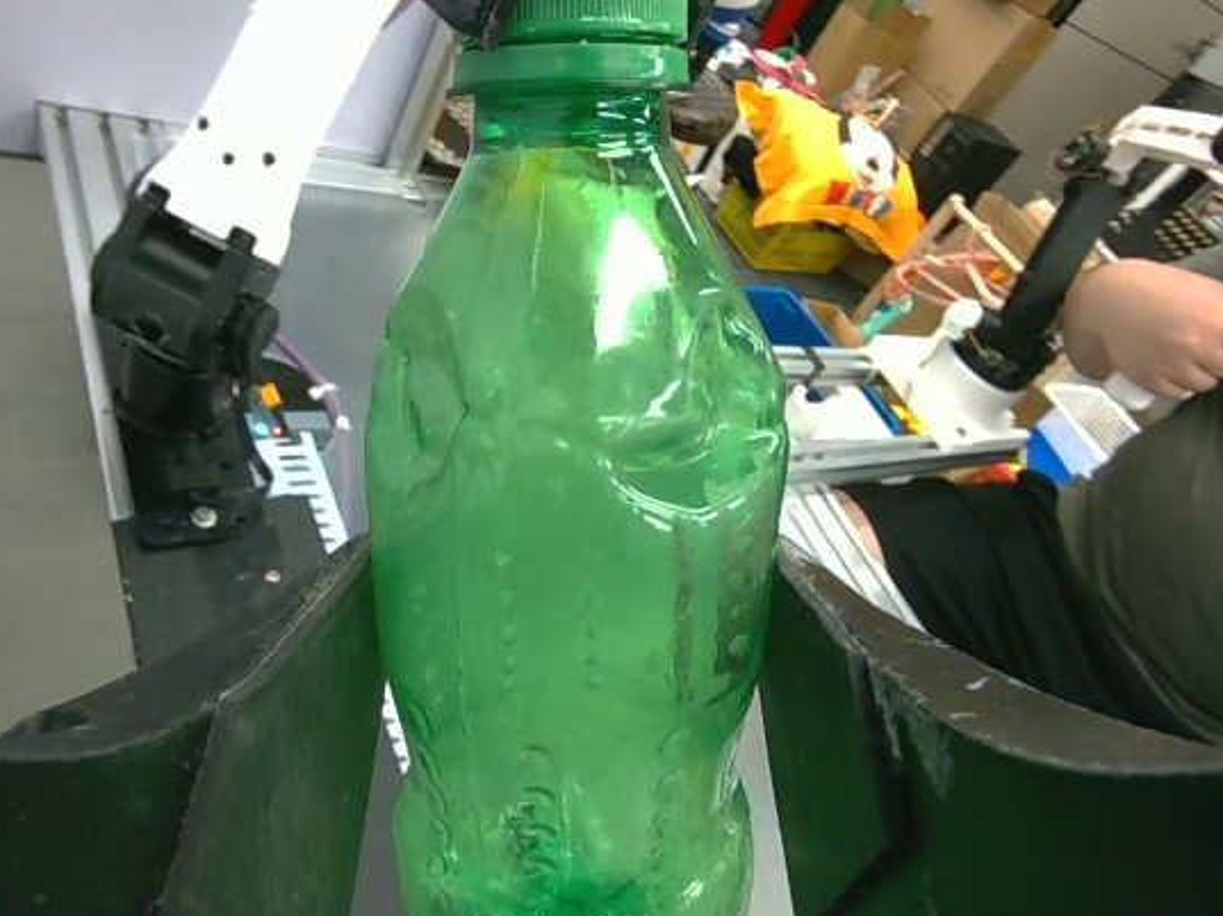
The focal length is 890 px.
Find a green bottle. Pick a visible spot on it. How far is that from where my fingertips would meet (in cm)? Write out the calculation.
Where the fingertips would meet: at (570, 553), depth: about 14.9 cm
Green bottle: at (577, 529), depth: about 10.7 cm
Forward = object depth - fingertip depth = 10.7 - 14.9 = -4.2 cm
Right of the fingertips: about 0.1 cm
Down from the fingertips: about -0.8 cm
Distance = sqrt(forward^2 + right^2 + down^2) = sqrt((-4.2)^2 + 0.1^2 + (-0.8)^2) = 4.3 cm
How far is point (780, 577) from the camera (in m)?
0.12
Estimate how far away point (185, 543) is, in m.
0.49
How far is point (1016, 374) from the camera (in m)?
0.91
